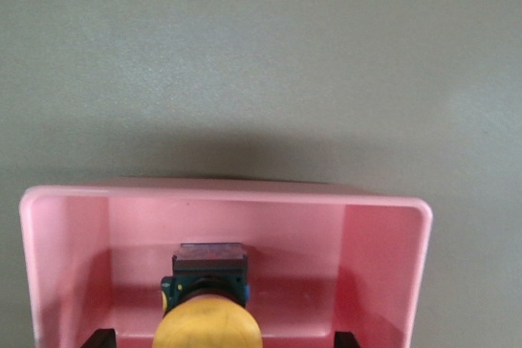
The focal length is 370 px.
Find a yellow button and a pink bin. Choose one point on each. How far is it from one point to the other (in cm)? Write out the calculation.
Yellow button: at (206, 342), depth ≈ 12.3 cm
Pink bin: at (337, 254), depth ≈ 21.0 cm
Gap in the image plane ≈ 6.5 cm
Depth gap = 21.0 − 12.3 = 8.7 cm
Straight-line distance = √(gap in the image plane² + depth gap²) = √(6.5² + 8.7²) = 10.9 cm
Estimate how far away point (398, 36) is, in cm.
18.9
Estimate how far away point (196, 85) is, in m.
0.184
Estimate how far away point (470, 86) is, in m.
0.198
